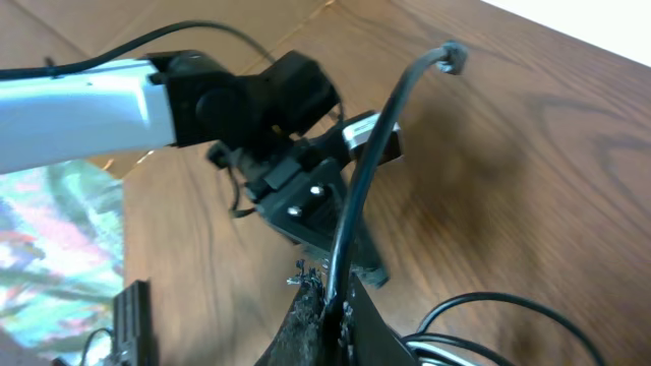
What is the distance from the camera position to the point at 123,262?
2.141 feet

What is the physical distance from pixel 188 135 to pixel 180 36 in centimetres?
55.7

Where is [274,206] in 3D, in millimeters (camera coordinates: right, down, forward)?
(-34, 18, 234)

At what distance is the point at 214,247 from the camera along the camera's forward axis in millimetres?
550

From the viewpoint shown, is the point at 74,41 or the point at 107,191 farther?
the point at 107,191

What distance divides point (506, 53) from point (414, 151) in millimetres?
191

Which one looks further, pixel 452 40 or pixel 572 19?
pixel 452 40

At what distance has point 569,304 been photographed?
29.4cm

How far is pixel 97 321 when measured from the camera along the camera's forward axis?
120.3 centimetres

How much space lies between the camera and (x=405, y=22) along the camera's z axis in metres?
0.596

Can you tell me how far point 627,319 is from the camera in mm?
272

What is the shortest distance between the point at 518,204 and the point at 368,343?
35.9cm

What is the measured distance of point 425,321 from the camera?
0.343 metres

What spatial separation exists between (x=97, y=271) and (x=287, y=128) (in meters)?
1.054

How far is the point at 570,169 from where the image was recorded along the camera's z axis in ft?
1.141

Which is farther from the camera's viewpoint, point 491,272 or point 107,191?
point 107,191

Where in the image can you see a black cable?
[371,162]

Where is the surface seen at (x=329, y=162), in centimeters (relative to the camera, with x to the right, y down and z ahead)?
(0.5, -1.4, 24.3)
